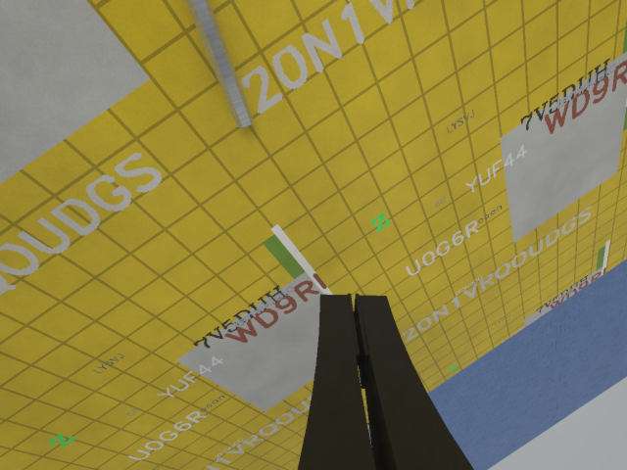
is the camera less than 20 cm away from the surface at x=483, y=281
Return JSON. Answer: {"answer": false}
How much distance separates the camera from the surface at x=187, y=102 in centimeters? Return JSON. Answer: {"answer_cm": 15.0}
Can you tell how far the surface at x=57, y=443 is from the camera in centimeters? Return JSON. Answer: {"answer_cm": 23.2}
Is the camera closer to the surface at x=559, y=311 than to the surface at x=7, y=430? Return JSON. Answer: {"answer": false}
